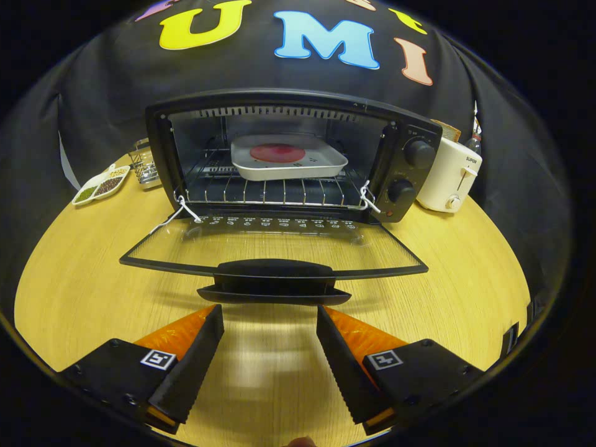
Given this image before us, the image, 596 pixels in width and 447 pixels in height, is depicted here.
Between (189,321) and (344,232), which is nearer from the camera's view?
(189,321)

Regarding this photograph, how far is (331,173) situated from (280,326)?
21.1 cm

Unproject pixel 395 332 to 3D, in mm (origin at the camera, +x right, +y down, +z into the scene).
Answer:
(103, 124, 155)

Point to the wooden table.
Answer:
[77, 286]

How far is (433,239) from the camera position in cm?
26.3

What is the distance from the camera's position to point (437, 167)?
11.37 inches

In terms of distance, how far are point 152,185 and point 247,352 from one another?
0.350 metres

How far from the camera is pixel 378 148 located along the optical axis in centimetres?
20.1

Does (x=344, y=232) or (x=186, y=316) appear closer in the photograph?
(x=186, y=316)

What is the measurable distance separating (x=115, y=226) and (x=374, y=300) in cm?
38.6

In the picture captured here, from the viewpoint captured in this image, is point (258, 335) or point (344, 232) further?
point (344, 232)

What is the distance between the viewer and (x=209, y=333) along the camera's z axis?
0.329 feet

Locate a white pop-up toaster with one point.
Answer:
[450,176]

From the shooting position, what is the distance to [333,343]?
100 mm

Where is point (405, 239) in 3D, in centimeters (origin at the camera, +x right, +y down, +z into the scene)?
(15.5, 2.6, 25.7)

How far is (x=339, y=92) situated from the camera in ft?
1.678

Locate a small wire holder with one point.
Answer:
(143, 164)

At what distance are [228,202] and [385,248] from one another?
205 mm

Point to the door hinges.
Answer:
(368,198)

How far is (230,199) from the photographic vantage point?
0.221 m

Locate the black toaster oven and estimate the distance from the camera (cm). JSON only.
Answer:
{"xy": [406, 133], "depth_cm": 17.3}

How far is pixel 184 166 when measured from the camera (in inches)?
7.80

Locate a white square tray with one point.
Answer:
(300, 166)
